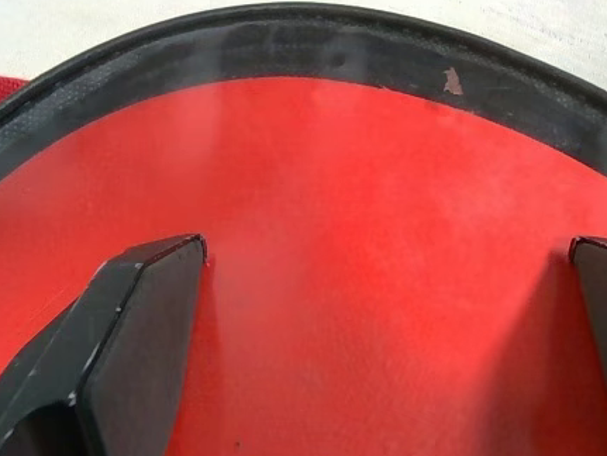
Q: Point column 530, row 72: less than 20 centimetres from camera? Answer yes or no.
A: yes
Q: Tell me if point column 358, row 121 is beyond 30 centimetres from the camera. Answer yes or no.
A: no
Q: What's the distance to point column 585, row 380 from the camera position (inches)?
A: 3.7
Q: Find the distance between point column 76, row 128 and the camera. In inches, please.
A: 4.7
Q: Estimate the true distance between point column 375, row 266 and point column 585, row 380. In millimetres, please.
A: 42
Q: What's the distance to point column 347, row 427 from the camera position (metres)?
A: 0.093
